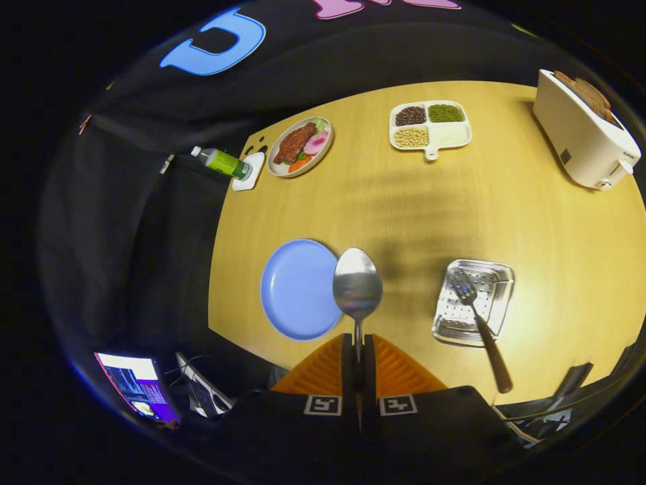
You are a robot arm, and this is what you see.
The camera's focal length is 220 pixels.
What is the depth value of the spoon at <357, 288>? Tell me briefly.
Roughly 135 mm from the viewpoint.
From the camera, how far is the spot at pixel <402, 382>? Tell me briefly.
About 73 mm from the camera.
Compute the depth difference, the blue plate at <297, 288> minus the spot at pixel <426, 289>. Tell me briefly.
Just about 133 mm.
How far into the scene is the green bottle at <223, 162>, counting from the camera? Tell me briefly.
About 566 mm.
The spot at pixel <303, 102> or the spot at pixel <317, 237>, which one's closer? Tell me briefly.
The spot at pixel <317, 237>.
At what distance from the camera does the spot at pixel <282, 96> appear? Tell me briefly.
Close to 576 mm.
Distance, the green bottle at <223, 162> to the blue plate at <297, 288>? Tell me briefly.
Around 471 mm, point to point.
